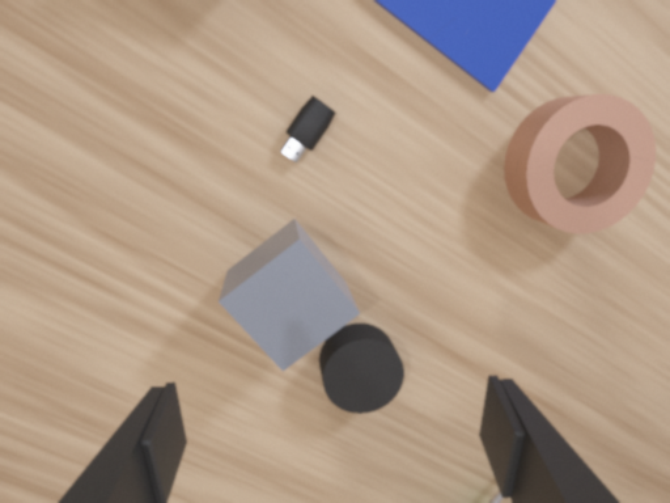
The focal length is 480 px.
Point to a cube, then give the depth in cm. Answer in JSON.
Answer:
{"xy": [287, 295], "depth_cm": 17.0}

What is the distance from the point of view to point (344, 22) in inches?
7.17

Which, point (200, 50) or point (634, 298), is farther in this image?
point (634, 298)

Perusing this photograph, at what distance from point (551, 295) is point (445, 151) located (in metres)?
0.086

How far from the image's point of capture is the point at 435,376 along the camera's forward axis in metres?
0.228

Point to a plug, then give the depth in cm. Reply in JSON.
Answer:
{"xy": [306, 129], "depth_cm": 18.3}

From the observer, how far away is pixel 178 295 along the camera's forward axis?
202mm

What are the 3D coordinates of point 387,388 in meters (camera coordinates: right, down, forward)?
(0.023, 0.059, 0.207)

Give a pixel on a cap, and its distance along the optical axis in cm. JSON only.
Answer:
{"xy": [360, 368], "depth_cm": 20.3}

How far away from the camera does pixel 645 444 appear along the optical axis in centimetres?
25.6

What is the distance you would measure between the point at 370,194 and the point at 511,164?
0.059m

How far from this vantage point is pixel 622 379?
0.243 meters

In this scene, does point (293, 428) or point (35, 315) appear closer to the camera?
point (35, 315)

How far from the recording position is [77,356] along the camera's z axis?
203 mm

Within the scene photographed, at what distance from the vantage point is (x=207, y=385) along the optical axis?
215mm

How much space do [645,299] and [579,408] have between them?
63 mm

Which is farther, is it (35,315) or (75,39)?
(35,315)

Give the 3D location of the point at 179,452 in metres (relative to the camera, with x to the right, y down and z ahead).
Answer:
(-0.032, 0.041, 0.100)

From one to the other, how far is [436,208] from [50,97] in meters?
0.155

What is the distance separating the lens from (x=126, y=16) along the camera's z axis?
0.172 m
